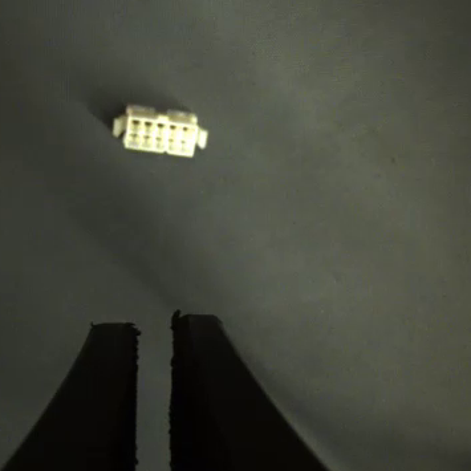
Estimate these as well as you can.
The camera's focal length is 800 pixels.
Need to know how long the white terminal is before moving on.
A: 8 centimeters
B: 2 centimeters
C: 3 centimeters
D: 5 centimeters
C
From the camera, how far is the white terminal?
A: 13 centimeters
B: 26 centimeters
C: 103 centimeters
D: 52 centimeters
B
